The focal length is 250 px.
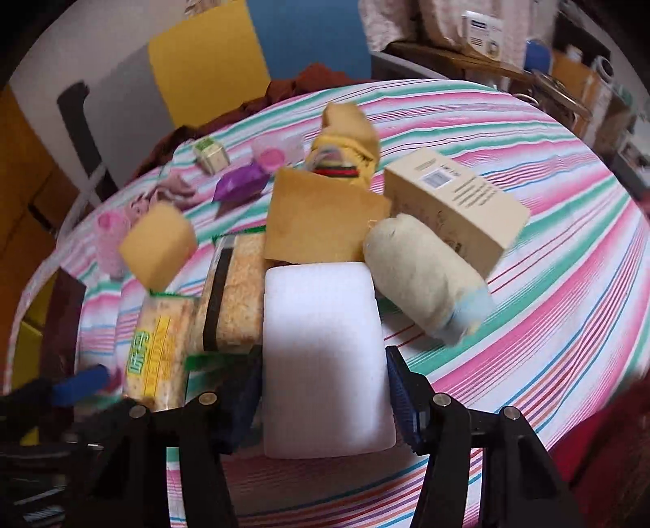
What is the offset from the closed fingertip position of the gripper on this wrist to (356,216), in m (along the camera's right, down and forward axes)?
(0.019, -0.078, 0.020)

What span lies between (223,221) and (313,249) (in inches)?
4.84

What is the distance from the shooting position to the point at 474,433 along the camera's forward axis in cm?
6.0

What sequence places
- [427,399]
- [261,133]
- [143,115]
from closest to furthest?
[427,399], [261,133], [143,115]

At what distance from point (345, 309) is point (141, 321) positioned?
155 mm

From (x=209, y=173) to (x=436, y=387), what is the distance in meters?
0.334

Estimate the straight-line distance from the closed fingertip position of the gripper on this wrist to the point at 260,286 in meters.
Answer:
0.062

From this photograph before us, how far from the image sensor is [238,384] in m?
0.084

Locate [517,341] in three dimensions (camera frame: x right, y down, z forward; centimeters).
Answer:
(13.2, 3.9, 12.9)

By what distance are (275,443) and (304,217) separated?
12.2cm

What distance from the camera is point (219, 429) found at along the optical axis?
0.212 ft

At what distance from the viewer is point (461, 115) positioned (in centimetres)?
28.3

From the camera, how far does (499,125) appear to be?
0.267 metres

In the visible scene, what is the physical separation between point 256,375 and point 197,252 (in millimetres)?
157

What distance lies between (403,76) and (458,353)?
30.90 inches

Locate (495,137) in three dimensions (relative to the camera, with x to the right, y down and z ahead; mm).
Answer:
(249, -213, 250)

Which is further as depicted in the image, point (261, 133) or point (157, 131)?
point (157, 131)

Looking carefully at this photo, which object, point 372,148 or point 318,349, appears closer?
point 318,349

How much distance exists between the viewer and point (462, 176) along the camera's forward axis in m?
0.146

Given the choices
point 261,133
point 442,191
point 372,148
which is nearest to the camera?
point 442,191

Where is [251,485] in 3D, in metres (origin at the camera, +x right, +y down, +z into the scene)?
(-0.044, 0.122, 0.111)

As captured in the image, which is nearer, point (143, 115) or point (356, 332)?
point (356, 332)

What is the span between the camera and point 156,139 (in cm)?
65.7

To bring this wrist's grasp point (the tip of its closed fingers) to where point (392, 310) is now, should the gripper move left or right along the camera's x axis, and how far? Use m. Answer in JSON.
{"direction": "right", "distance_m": 0.044}

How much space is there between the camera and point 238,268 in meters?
0.167

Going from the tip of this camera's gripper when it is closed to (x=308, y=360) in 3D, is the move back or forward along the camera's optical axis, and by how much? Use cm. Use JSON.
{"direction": "back", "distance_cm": 2.3}

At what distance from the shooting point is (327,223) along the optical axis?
14.8 centimetres
